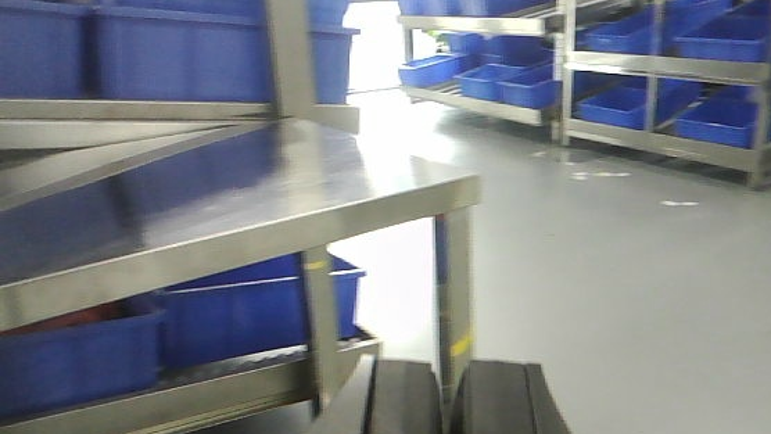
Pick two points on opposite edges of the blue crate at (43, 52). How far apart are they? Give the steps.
True size ≈ 14.2 cm
Edge pixels: (43, 2), (43, 97)
Size in the image = 97 − 2 = 95 px
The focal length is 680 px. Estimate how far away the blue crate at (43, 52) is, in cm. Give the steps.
Distance = focal length × true size / size in the image = 680 × 14.2 / 95 = 101.6 cm
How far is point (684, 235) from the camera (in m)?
2.67
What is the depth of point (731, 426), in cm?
155.3
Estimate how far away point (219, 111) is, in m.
1.18
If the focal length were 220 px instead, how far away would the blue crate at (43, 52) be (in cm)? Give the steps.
Distance = focal length × true size / size in the image = 220 × 14.2 / 95 = 32.9 cm
